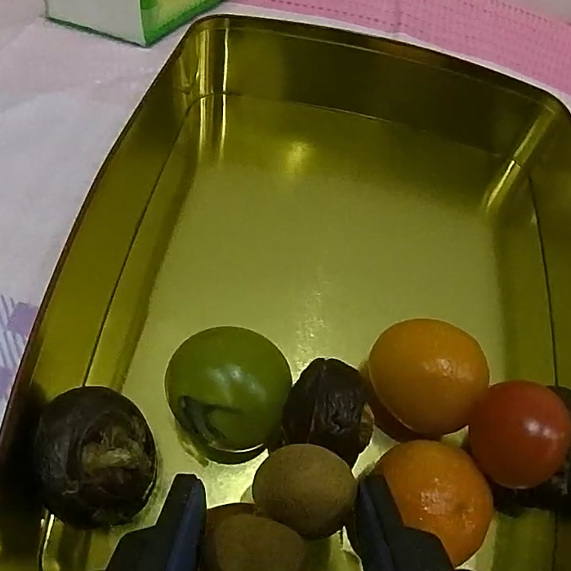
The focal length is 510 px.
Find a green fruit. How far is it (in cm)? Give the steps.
Location: (227, 378)
Opposite edges: (208, 446), (243, 328)
Size in the image = √((243 − 208)² + (446 − 328)²) = 123 px
Real size ≈ 3.5 cm
Distance = focal length × real size / size in the image = 510 × 3.5 / 123 = 14.5 cm
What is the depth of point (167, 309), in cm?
18.0
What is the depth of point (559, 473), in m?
0.13
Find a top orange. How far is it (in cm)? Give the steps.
Location: (427, 368)
Opposite edges: (398, 420), (454, 326)
Size in the image = √((454 − 398)² + (420 − 326)²) = 109 px
Real size ≈ 3.4 cm
Distance = focal length × real size / size in the image = 510 × 3.4 / 109 = 15.9 cm
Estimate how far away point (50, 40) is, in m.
0.25
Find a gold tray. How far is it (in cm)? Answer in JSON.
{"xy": [309, 187], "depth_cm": 20.8}
